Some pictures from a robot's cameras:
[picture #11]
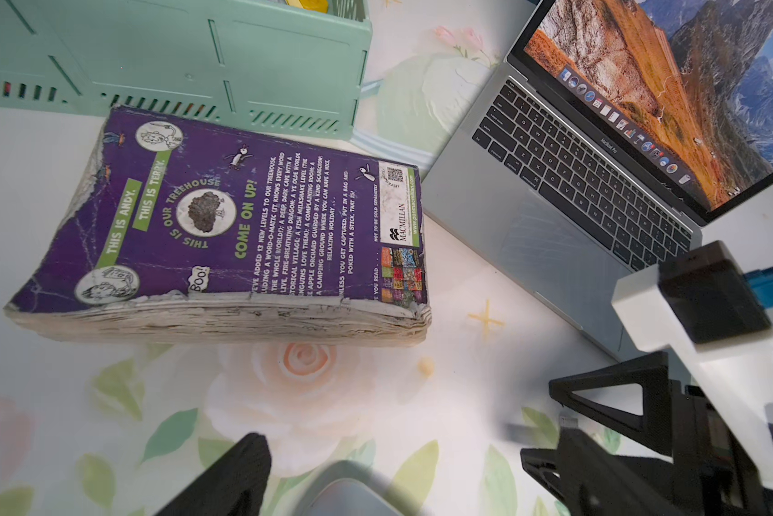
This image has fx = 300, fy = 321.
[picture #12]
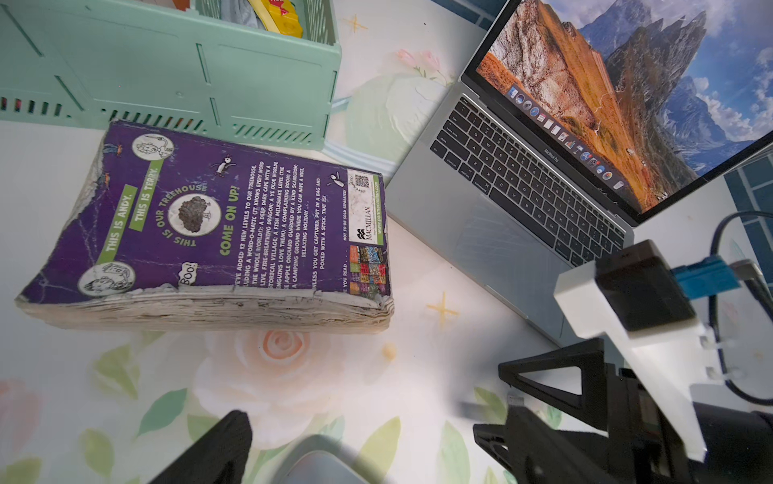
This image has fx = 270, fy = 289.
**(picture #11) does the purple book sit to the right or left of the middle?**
left

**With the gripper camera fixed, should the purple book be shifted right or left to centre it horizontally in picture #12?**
right

